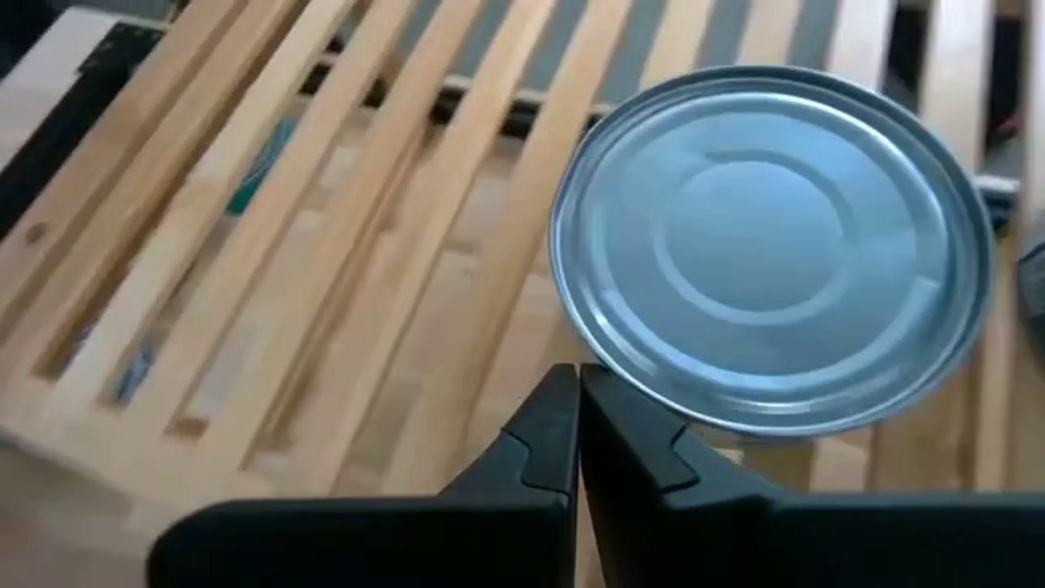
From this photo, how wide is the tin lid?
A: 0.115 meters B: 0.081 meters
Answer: B
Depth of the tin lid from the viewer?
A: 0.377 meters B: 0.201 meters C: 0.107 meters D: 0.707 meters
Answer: C
